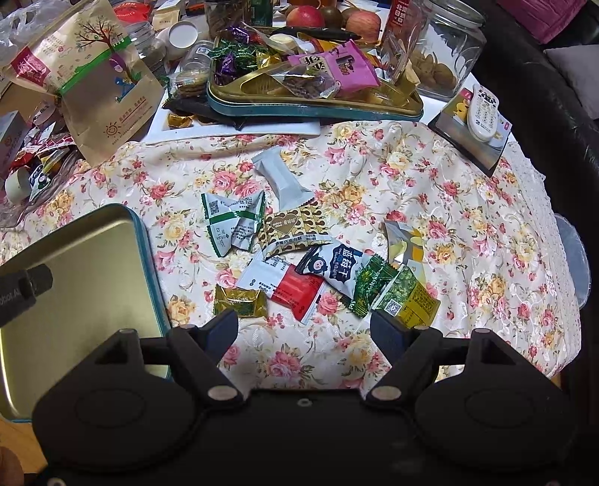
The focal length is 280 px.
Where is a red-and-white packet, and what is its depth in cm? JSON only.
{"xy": [273, 276], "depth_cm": 25.6}
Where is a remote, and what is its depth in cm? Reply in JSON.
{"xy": [483, 107], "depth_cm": 32.3}
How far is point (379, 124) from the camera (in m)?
0.324
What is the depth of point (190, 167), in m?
0.305
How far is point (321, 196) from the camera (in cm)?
30.1
